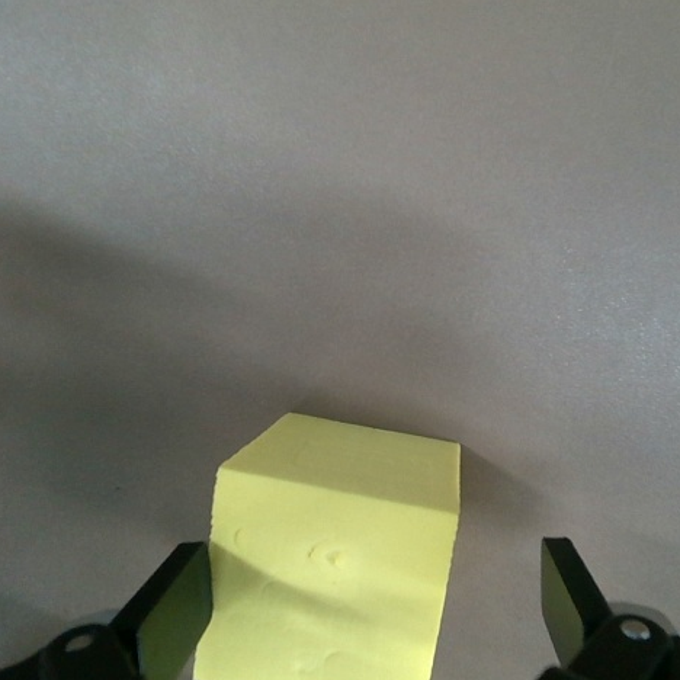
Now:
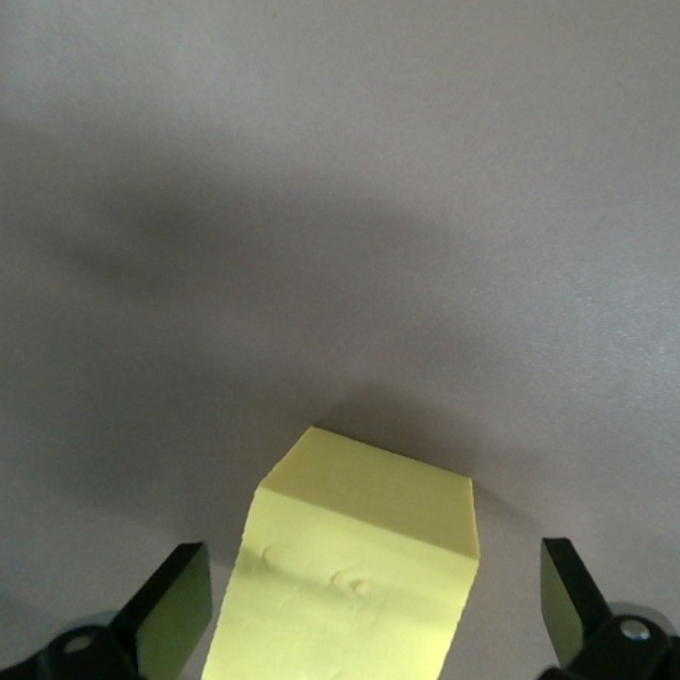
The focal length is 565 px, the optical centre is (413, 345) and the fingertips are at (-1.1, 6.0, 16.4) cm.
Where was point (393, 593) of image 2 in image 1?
[373, 563]
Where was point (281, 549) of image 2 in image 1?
[252, 530]
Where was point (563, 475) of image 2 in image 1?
[559, 472]
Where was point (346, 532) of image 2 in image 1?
[317, 503]
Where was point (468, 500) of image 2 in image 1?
[454, 461]
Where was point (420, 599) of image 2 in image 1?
[402, 566]
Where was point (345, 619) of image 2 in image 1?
[328, 597]
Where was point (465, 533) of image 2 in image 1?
[447, 491]
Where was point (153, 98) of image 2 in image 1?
[133, 101]
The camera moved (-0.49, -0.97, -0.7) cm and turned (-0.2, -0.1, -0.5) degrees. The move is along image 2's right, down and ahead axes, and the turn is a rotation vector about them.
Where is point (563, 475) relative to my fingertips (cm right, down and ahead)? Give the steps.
Match in image 1: (559, 472)
Lens distortion: small
With the camera's turn undone = (559, 472) rotated by (0.2, 0.1, 0.5) degrees = (559, 471)
Parallax in x = 559 − 563 = -4 px, too small to triangulate
Estimated depth ≈ 20.1 cm
Right of the camera = (x − centre x) × depth / focal length = (563 − 413) × 20.1 / 565 = 5.3 cm
Down from the camera = (y − centre y) × depth / focal length = (475 − 345) × 20.1 / 565 = 4.6 cm
Offset = (right, down, depth) − fingertips = (5.3, 4.6, 20.1) − (-1.1, 6.0, 16.4) = (6.4, -1.4, 3.7) cm
Would closing now pinch that exact spot? no
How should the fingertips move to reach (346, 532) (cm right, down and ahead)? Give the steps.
Match in image 1: (317, 503)
Lens distortion: small
With the camera's turn undone = (317, 503) rotated by (0.2, 0.1, 0.5) degrees = (317, 500)
Parallax in y = 500 − 532 = -32 px
Pixels from centre = 500 − 345 = 155 px
Depth = (focal length × move down − pixels from centre × move ahead) / parallax = (565 × (-0.97) − 155 × (-0.7)) / (-32) = (-548.05 − (-108.5)) / (-32) = -439.55 / (-32) = 13.7 cm
Right of the camera = (x − centre x) × depth / focal length = (346 − 413) × 13.7 / 565 = -1.6 cm
Down from the camera = (y − centre y) × depth / focal length = (532 − 345) × 13.7 / 565 = 4.5 cm
Offset = (right, down, depth) − fingertips = (-1.6, 4.5, 13.7) − (-1.1, 6.0, 16.4) = (-0.5, -1.5, -2.7) cm
Would closing now pinch that exact spot? maybe
